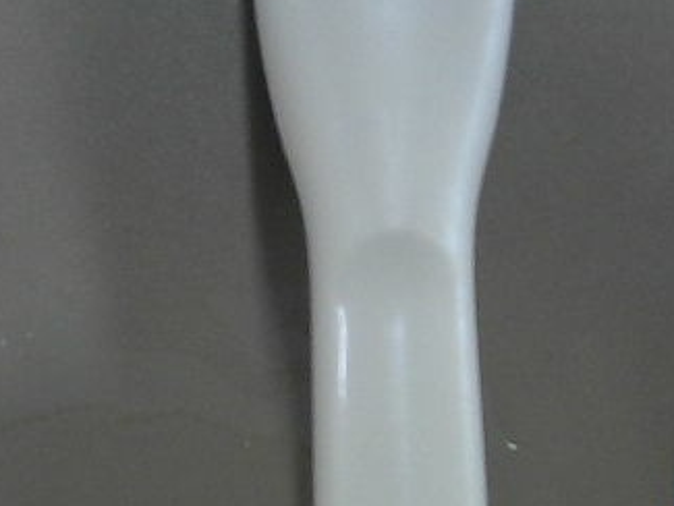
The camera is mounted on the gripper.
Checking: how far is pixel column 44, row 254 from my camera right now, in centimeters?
approximately 18.9cm
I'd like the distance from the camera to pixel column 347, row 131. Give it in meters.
approximately 0.141m
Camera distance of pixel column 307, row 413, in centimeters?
approximately 19.3cm
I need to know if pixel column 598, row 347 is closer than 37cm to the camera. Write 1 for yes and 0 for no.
1
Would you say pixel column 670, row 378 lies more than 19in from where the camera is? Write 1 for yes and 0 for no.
0
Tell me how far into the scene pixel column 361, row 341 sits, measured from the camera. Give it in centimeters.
approximately 13.4cm
